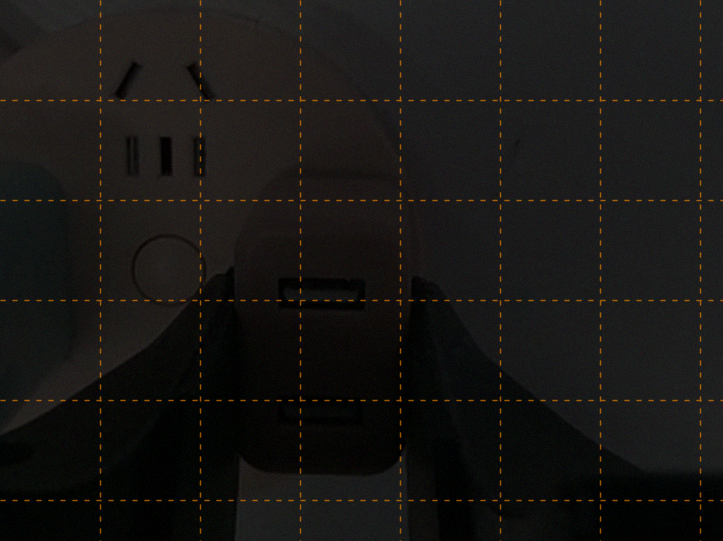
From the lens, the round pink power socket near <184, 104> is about 0.174 metres away.
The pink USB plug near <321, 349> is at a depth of 0.125 metres.
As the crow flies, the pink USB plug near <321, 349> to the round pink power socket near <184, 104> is 0.073 metres.
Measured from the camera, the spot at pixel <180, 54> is 0.173 metres away.
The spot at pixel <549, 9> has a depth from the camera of 0.186 metres.
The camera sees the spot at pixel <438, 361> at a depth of 0.106 metres.
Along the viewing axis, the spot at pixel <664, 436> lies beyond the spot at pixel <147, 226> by 0.034 metres.
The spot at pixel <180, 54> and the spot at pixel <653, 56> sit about 0.104 metres from each other.
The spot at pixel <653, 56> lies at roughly 0.190 metres from the camera.
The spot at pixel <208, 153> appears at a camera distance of 0.176 metres.
